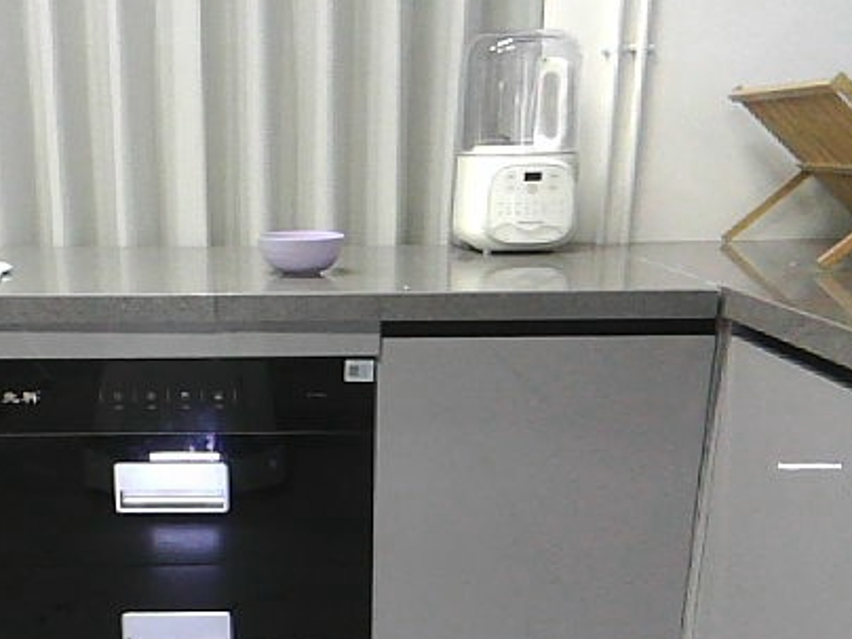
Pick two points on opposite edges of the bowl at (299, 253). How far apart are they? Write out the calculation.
Physical span ≈ 11.1 cm
Edges: (262, 253), (338, 253)
Span in pixels = 338 - 262 = 76 px
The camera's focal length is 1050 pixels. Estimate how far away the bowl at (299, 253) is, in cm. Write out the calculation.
Distance from the camera = focal length * physical span / span in pixels = 1050 * 11.1 / 76 = 153.4 cm
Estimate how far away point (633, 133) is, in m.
1.909
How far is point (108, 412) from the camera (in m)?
1.459
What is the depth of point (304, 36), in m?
1.905
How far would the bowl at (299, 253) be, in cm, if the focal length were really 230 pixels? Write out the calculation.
Distance from the camera = focal length * physical span / span in pixels = 230 * 11.1 / 76 = 33.6 cm
